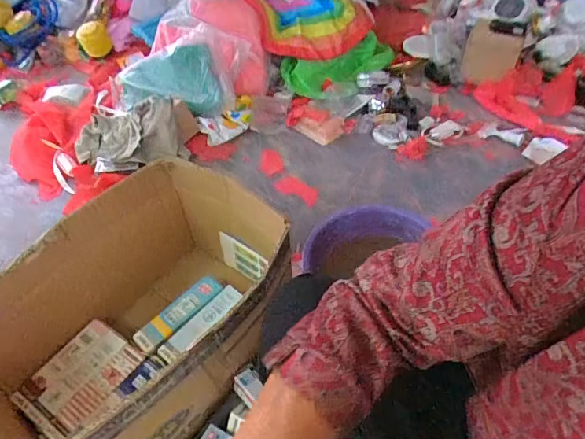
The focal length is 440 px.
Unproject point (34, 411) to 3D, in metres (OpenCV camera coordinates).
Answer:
(-0.416, 0.309, 0.717)

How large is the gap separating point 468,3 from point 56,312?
1.909m

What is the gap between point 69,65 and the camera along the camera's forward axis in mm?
1504

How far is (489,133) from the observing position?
1.330 m

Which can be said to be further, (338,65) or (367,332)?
(338,65)

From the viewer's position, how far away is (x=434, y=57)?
1630 mm

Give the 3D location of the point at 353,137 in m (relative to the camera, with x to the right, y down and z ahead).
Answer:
(0.176, -0.238, 1.286)

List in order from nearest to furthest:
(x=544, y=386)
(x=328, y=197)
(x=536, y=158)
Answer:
(x=544, y=386)
(x=328, y=197)
(x=536, y=158)

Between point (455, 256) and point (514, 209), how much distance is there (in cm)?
4.4

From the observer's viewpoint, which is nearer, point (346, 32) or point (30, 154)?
point (30, 154)

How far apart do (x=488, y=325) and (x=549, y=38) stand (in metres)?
1.732

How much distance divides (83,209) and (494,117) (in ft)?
3.960

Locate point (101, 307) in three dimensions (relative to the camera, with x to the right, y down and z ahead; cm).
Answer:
(-36.6, 16.8, 85.3)

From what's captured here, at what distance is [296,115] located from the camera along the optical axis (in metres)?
1.311

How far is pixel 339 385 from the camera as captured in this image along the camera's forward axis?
11.53 inches

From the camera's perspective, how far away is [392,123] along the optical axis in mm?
1309

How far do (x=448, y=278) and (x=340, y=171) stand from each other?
926 millimetres

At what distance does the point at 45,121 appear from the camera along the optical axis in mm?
1229

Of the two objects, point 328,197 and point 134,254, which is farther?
point 328,197

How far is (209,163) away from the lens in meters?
1.205

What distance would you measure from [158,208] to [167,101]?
476 mm

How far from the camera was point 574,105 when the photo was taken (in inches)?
55.23

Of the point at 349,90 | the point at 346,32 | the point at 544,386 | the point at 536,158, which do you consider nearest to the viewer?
the point at 544,386
